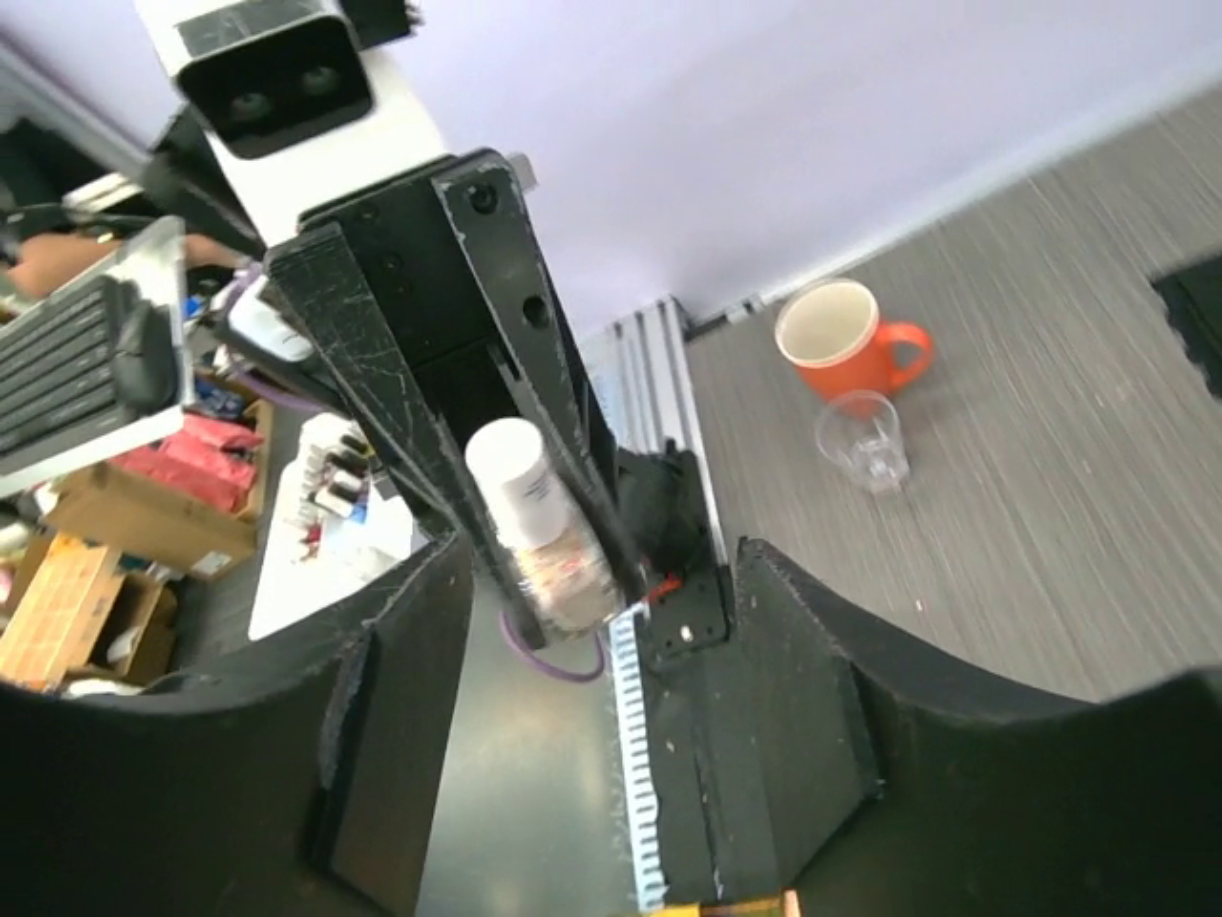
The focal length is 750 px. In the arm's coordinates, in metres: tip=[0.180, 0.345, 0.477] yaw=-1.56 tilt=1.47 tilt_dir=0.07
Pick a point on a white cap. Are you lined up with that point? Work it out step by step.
White cap: pixel (520, 486)
Where the gripper would land if it went straight down: (967, 823)
Offset right in the picture ~ -0.016 m
Offset up in the picture ~ 0.015 m
Picture right, in the arm's axes = (cos(yaw), sin(yaw)) = (cos(-1.56), sin(-1.56)) = (0.011, -1.000)
Picture up, in the arm's axes = (-sin(yaw), cos(yaw)) = (1.000, 0.011)
Move = offset right * picture right + offset up * picture up = -0.016 * (0.011, -1.000) + 0.015 * (1.000, 0.011) = (0.015, 0.016) m
New position = tip + move = (0.180, 0.345) + (0.015, 0.016) = (0.195, 0.361) m
Length of the move = sqrt(0.015**2 + 0.016**2) = 0.022 m
Lined up (within 0.02 m)? 0.022 >= 0.02, so no
